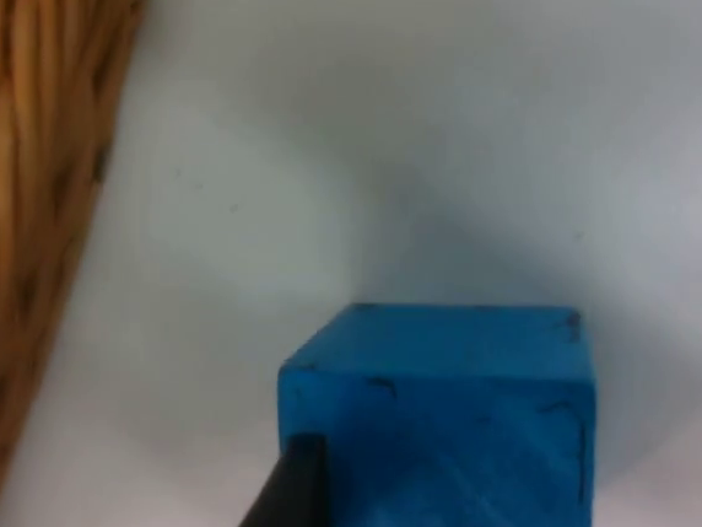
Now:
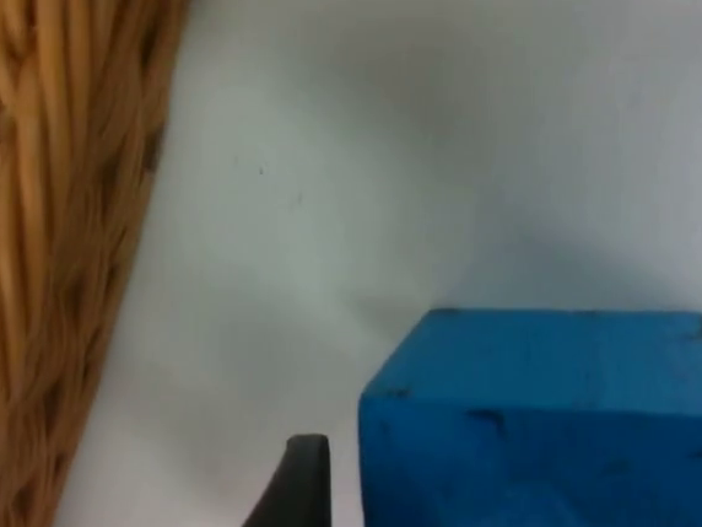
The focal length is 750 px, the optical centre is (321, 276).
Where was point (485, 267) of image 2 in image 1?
[398, 266]
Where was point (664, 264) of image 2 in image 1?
[548, 265]
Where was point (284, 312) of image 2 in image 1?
[218, 307]
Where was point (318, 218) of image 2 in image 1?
[250, 221]
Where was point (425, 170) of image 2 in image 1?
[346, 179]
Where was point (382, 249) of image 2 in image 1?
[308, 250]
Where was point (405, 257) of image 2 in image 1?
[329, 257]
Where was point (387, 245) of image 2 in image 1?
[312, 246]
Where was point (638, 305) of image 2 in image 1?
[527, 300]
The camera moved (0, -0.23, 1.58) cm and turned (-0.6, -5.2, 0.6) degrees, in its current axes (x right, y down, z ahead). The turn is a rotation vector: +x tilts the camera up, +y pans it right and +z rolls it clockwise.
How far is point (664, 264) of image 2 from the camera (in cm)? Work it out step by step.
Same point in image 1: (548, 265)
Lens distortion: small
With the camera's turn undone = (548, 265) rotated by (0.6, 5.2, -0.6) degrees = (625, 254)
Disparity in x = 625 - 664 = -39 px
Pixels from centre = 625 - 321 = 304 px
Depth = (focal length · move right - pixels from centre · move ahead) / disparity = (750 · 0 - 304 · 1.58) / (-39) = (0 - 480.32) / (-39) = -480.32 / (-39) = 12.3 cm
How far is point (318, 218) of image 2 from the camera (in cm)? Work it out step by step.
Same point in image 1: (250, 221)
Lens distortion: small
With the camera's turn undone = (250, 221) rotated by (0.6, 5.2, -0.6) degrees = (318, 214)
Disparity in y = 214 - 218 = -4 px, too small to triangulate
Depth ≈ 14.9 cm
